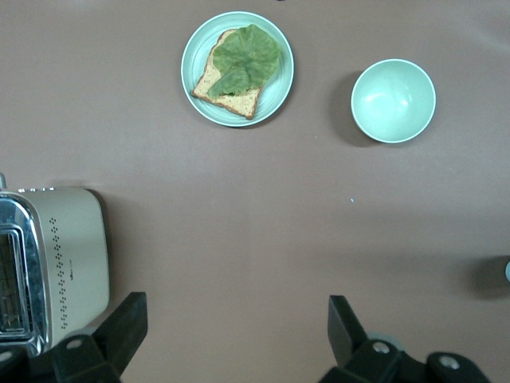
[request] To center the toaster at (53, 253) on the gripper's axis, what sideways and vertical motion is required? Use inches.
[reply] 11.4 inches left, 1.9 inches down
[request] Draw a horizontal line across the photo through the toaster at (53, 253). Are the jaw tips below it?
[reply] yes
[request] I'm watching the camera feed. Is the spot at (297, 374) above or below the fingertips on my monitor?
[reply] below
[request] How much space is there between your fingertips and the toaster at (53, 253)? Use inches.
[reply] approximately 16.1 inches
